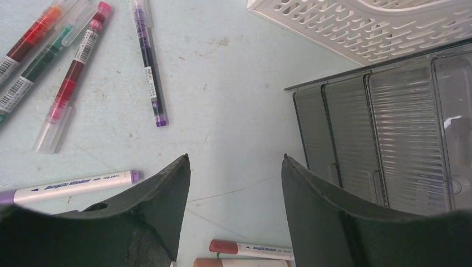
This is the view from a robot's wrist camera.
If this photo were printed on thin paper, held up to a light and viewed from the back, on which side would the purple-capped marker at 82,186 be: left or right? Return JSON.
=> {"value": "right"}
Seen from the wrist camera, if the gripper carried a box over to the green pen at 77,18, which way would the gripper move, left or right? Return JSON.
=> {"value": "left"}
